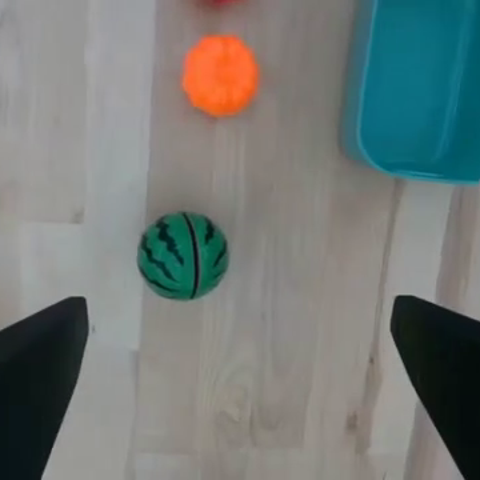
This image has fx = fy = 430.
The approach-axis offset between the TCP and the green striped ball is 6 inches.
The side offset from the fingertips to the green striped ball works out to 1 inch to the left.
